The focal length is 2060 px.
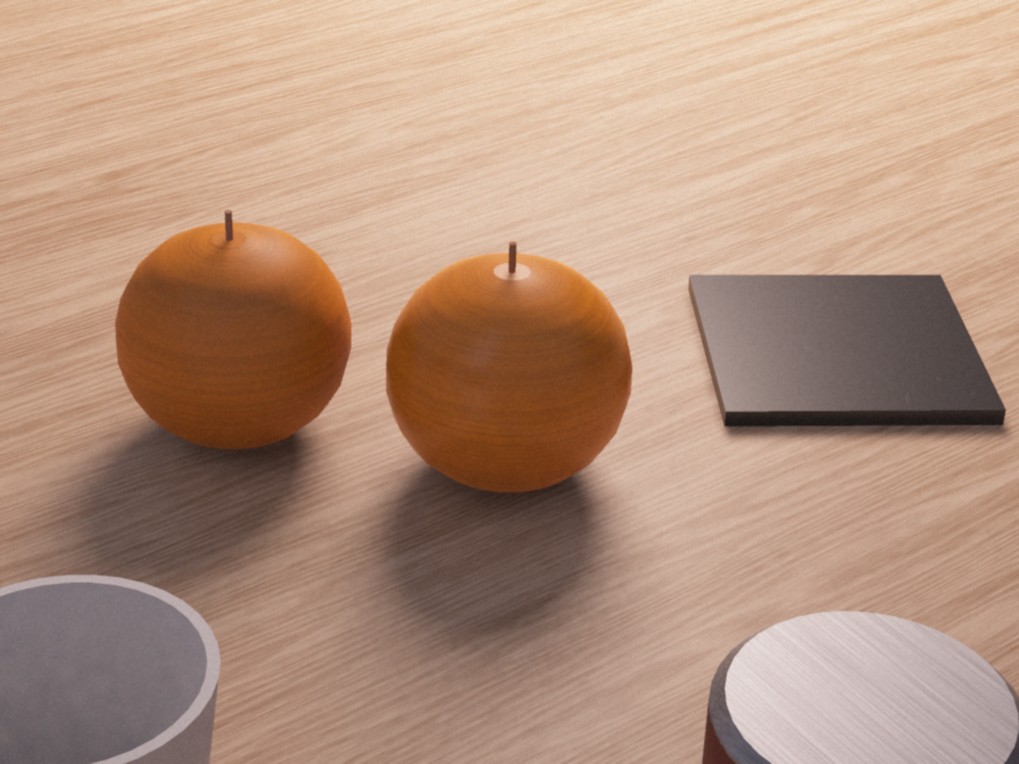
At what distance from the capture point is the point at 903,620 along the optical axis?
0.576 m

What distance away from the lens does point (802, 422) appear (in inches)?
28.53

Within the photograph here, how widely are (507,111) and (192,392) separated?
328 mm

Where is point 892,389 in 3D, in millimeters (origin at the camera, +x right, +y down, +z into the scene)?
(137, 3, 736)

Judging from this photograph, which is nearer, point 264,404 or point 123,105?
point 264,404

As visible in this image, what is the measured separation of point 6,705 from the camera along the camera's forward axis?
19.83 inches

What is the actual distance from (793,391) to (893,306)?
0.257 feet

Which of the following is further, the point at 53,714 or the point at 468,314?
the point at 468,314

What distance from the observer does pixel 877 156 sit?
91.8 cm

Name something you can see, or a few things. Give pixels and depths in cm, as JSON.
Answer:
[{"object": "tile", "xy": [841, 351], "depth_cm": 75.8}]

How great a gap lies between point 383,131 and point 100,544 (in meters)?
0.326

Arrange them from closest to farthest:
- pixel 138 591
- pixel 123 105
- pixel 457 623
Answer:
pixel 138 591 < pixel 457 623 < pixel 123 105

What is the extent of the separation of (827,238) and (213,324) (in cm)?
29.8

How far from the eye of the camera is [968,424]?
0.729 meters

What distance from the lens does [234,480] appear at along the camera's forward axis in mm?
687

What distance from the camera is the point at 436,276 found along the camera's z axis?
670mm

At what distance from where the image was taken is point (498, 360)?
0.639m

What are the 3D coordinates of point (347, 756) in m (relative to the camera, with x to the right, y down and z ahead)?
(-0.045, 0.104, 0.573)
